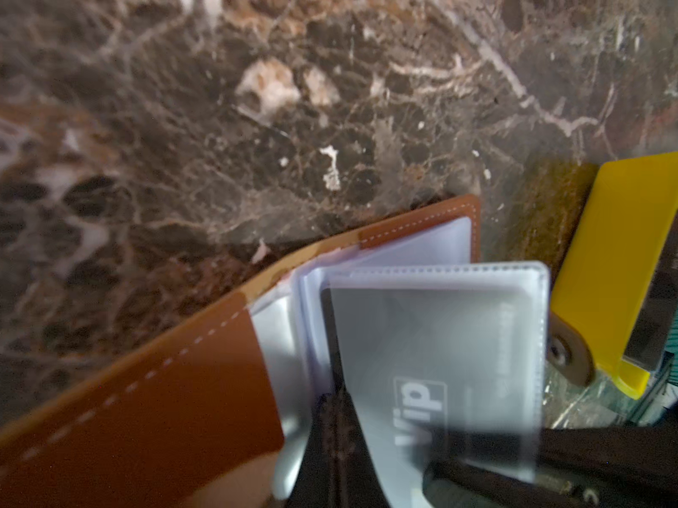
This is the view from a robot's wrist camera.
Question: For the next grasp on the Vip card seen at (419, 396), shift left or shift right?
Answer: right

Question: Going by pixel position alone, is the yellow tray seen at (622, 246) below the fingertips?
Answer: no

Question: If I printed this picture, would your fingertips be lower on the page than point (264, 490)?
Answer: no

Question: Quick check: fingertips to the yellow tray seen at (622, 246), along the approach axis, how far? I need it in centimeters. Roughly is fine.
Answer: 8cm

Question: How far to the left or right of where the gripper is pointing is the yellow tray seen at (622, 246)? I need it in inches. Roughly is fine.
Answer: right 6in

